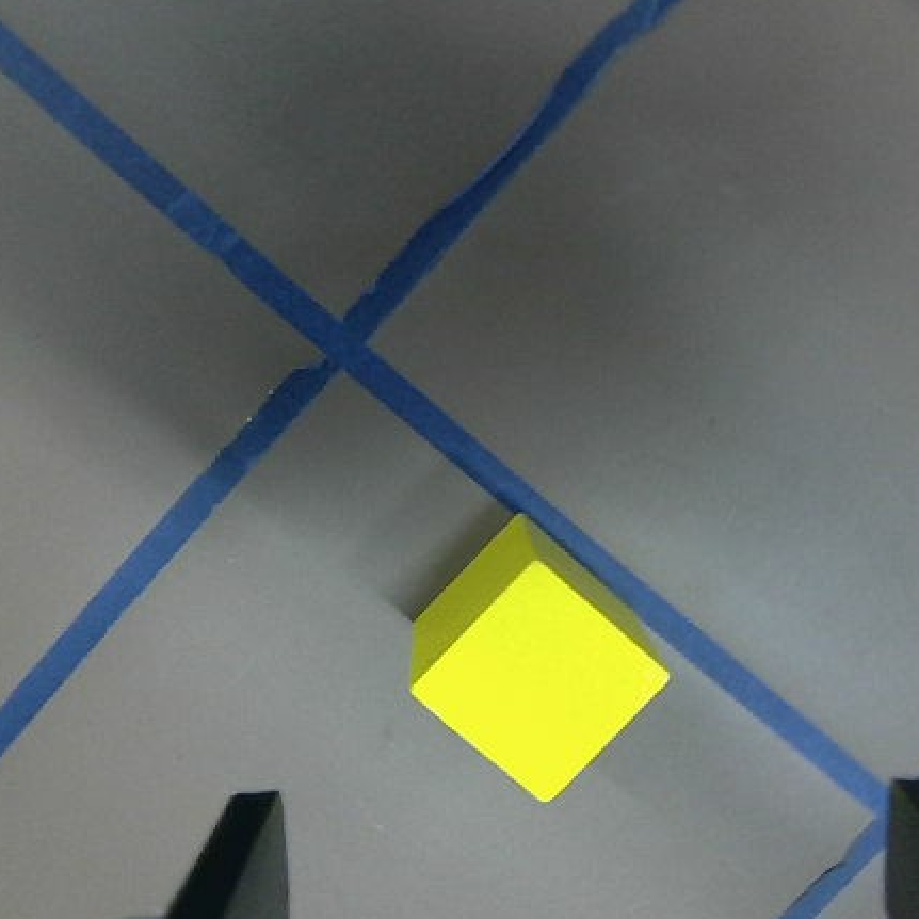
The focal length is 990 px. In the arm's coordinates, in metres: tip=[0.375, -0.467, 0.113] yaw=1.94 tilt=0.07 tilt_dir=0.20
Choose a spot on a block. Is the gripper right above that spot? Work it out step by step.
Block: at (540, 659)
Where the gripper would land: (558, 616)
Offset right in the image ~ -0.004 m
Offset up in the image ~ -0.011 m
Image right, in the arm's axes = (cos(yaw), sin(yaw)) = (cos(1.94), sin(1.94)) = (-0.361, 0.933)
Image up, in the arm's axes = (-sin(yaw), cos(yaw)) = (-0.933, -0.361)
Move = offset right * image right + offset up * image up = -0.004 * (-0.361, 0.933) + (-0.011) * (-0.933, -0.361) = (0.012, 0.000) m
Target = tip + move = (0.375, -0.467) + (0.012, 0.000) = (0.387, -0.467) m
Distance to move = sqrt(0.012**2 + 0.000**2) = 0.012 m
Lined up (within 0.02 m)? 0.012 < 0.02, so yes
